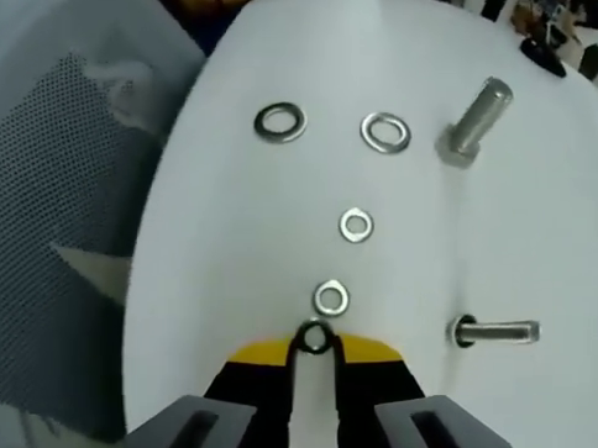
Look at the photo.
Depth to the small bolt at column 496, row 331, please. Report lengths in cm. Tell me briefly.
=> The camera is 9 centimeters from the small bolt at column 496, row 331.
Need the farther of the small washer at column 318, row 336 and the point at column 463, row 29 from the camera. Tell me briefly.
=> The point at column 463, row 29, it's more distant.
What's the distance to the point at column 287, row 100 from the camera position in cm? Tell me briefly.
=> Approximately 18 centimeters.
Is the point at column 316, row 51 more in the foreground than the point at column 176, row 214? Answer yes or no.
=> No.
How far is the point at column 330, row 380 from me, looking through this camera in cm? Tell me briefly.
=> The camera is 11 centimeters from the point at column 330, row 380.
Camera distance of the point at column 268, row 14 in cm? Tell me briefly.
=> 24 centimeters or so.
Estimate depth: the point at column 181, row 320. Report lengths in cm. Tell me briefly.
=> Approximately 13 centimeters.
